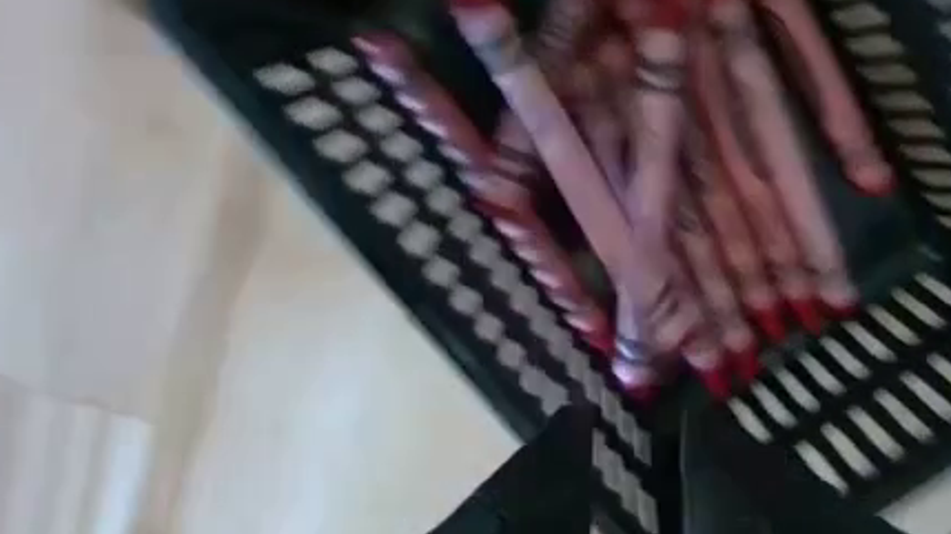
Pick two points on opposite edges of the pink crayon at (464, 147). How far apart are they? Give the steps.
Physical span ~ 8.3 cm
Endpoints: (378, 34), (611, 341)
Span in the image = sqrt((611 - 378)**2 + (341 - 34)**2) = 385 px
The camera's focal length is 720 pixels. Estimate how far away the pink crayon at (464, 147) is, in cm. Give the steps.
Distance from the camera = focal length * physical span / span in the image = 720 * 8.3 / 385 = 15.5 cm
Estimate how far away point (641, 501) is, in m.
0.155
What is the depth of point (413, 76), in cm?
14.5
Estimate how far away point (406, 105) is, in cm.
14.7
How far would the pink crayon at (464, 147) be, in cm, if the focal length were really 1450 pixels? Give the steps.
Distance from the camera = focal length * physical span / span in the image = 1450 * 8.3 / 385 = 31.3 cm
